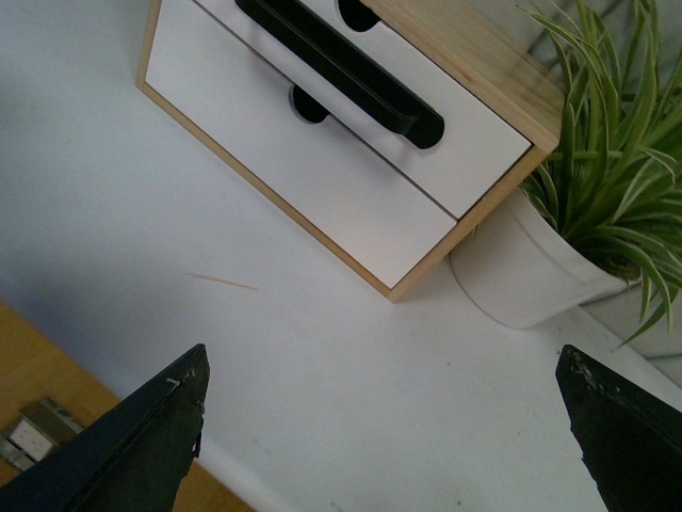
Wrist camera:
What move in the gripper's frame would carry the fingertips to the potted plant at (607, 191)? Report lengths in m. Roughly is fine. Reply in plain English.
Measured from the fingertips in the gripper's frame, the potted plant at (607, 191) lies 0.24 m right, 0.07 m down and 0.30 m forward.

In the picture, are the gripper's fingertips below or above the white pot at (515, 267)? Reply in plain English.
In the picture, the gripper's fingertips are below the white pot at (515, 267).

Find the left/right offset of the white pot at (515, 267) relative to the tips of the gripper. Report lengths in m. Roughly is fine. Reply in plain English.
The left/right gap between the gripper fingers and the white pot at (515, 267) measures 0.17 m right.

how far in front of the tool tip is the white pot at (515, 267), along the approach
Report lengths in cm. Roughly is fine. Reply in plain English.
The forward offset of the white pot at (515, 267) from the gripper's fingertips along the tool axis is 31 cm.

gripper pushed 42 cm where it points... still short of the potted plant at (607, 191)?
No.

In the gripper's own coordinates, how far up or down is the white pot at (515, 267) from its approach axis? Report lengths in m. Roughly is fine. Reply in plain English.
The TCP, moving up or down in the gripper's own frame to center on the white pot at (515, 267), needs to go 0.16 m down.

